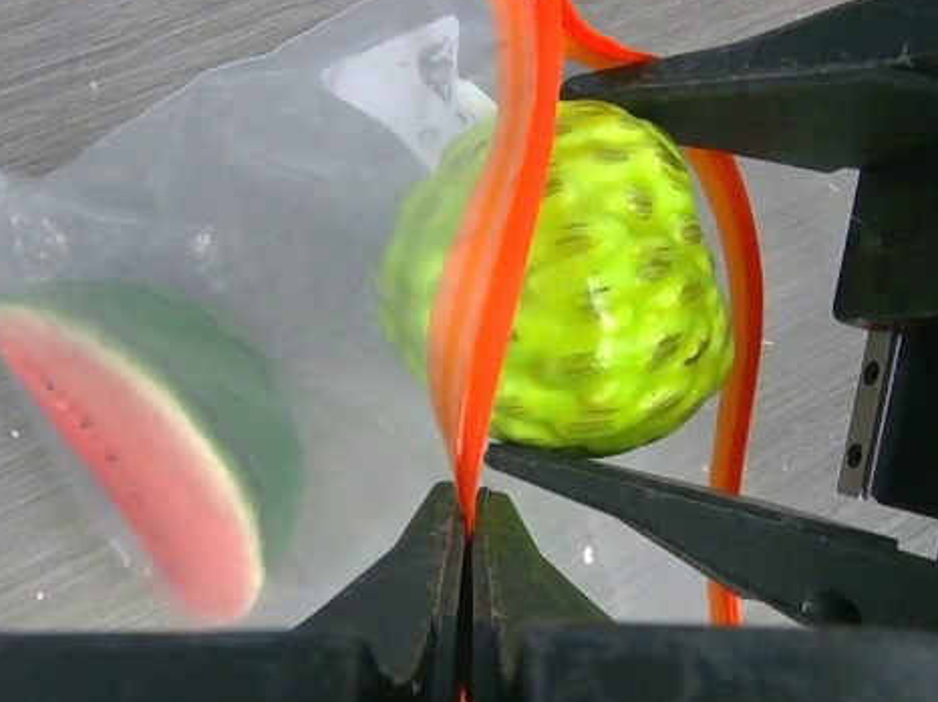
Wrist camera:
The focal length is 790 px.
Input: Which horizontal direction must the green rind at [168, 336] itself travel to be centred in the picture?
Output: right
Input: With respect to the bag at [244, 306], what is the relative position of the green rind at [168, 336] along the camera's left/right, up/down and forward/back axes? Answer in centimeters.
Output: 3.2cm left, 1.4cm down, 0.8cm back
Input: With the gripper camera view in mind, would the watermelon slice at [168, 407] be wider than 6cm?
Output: yep
